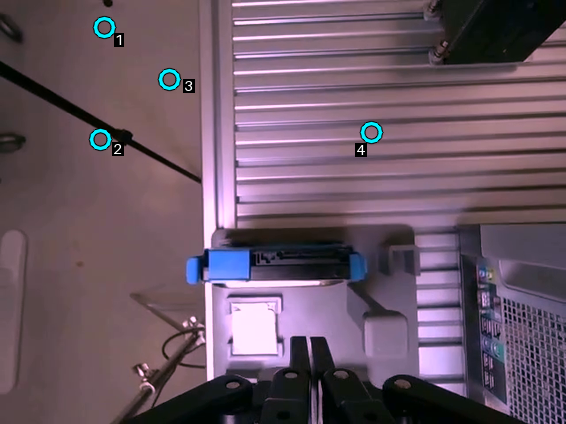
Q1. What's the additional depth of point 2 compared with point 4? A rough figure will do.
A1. 88 centimeters, approximately.

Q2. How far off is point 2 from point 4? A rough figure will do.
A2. About 118 centimeters, straight-line.

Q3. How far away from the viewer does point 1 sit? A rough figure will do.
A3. Around 128 centimeters.

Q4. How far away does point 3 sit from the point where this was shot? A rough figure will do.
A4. About 126 centimeters from the camera.

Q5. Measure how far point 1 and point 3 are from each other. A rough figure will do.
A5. ~32 centimeters

